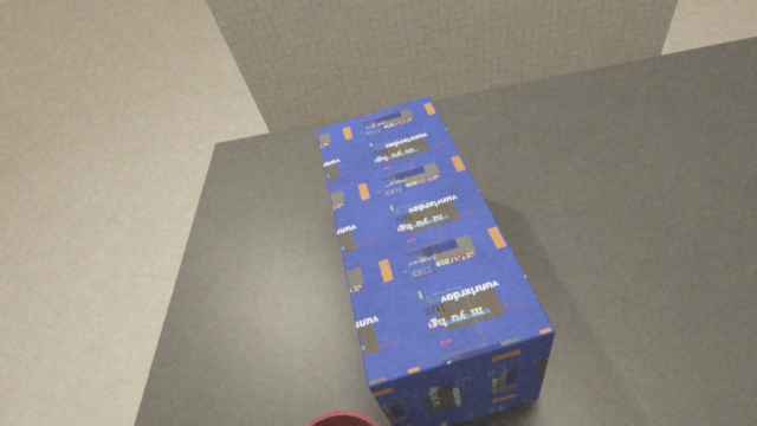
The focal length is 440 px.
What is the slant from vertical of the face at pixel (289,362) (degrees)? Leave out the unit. 90
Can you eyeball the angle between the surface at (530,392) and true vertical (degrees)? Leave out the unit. 0
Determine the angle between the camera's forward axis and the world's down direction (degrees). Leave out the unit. 42
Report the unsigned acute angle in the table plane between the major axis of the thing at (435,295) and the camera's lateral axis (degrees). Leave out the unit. 78
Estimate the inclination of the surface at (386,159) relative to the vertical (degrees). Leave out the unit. 90
